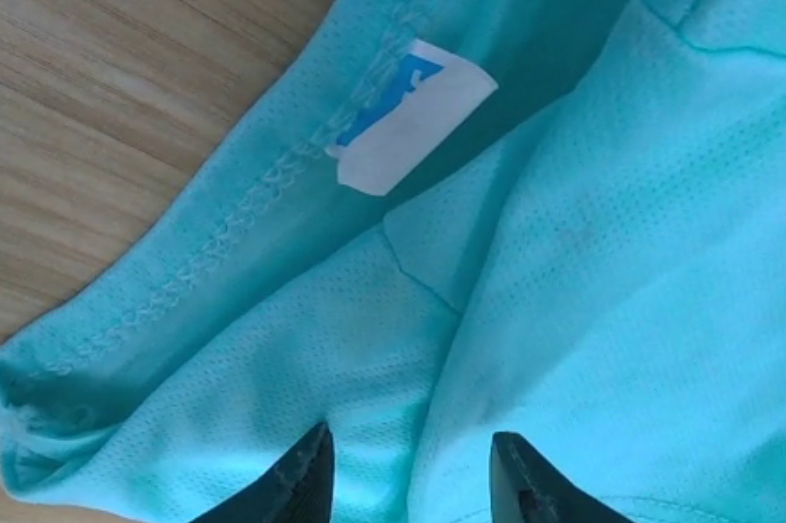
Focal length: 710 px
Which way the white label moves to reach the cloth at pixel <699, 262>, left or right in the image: right.
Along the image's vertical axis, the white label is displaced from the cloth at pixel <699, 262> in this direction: up.
